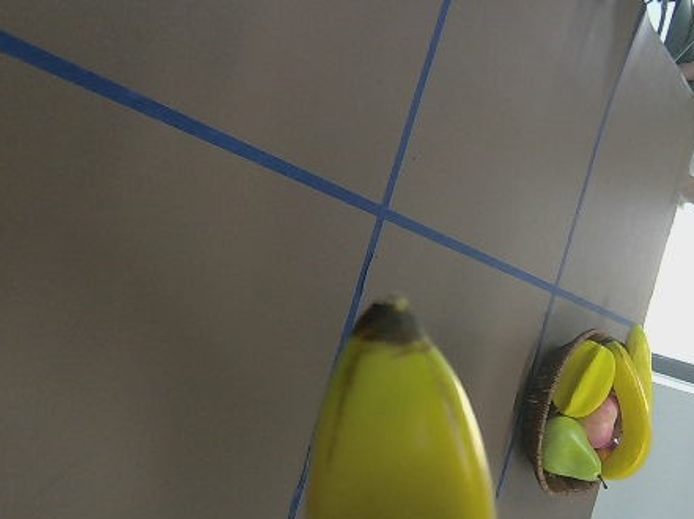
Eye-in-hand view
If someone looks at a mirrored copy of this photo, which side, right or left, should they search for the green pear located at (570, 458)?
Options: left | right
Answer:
left
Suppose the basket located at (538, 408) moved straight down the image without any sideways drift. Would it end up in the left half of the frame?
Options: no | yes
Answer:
no
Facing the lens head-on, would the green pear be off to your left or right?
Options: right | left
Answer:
left
